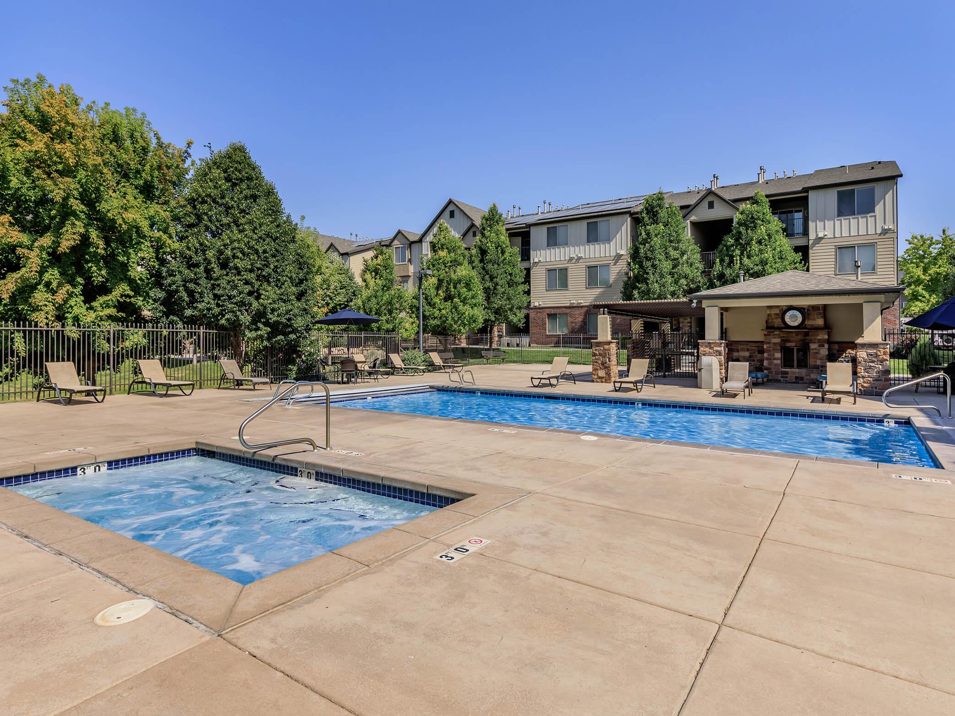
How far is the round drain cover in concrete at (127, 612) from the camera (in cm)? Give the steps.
Opposite edges: (94, 621), (153, 603)
Physical span ~ 34.2 cm
Span in the image = sqrt((153 - 94)**2 + (621 - 603)**2) = 62 px
Focal length ~ 540 px
Distance from the camera = focal length * physical span / span in the image = 540 * 34.2 / 62 = 297.9 cm
